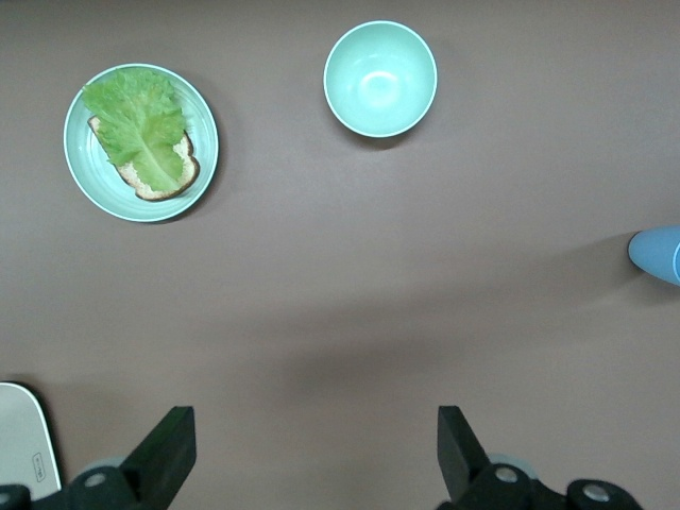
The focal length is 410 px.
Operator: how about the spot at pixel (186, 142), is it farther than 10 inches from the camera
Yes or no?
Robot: Yes
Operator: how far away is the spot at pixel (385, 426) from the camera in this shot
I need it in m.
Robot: Approximately 0.591 metres
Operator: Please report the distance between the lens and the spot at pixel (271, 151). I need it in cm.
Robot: Approximately 55.3 centimetres
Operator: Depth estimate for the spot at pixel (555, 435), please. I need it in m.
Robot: Approximately 0.591 metres
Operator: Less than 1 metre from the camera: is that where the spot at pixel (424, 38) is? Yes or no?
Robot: Yes
